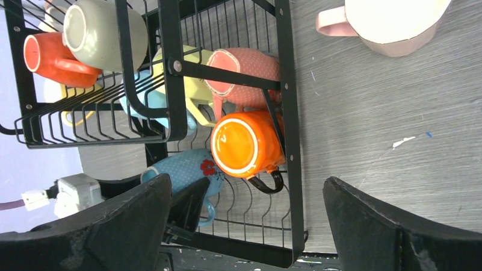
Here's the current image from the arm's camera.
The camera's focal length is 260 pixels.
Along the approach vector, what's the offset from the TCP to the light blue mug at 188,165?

Roughly 13.7 cm ahead of the tips.

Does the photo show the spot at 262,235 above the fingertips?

No.

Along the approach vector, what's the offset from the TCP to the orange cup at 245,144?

Roughly 12.8 cm ahead of the tips.

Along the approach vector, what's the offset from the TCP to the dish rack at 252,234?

Roughly 8.8 cm ahead of the tips.

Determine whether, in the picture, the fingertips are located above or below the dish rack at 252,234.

The fingertips appear above the dish rack at 252,234 in the picture.

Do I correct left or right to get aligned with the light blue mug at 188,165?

Left, that's it.

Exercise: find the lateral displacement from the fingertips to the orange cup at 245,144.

0.5 cm to the left, roughly.

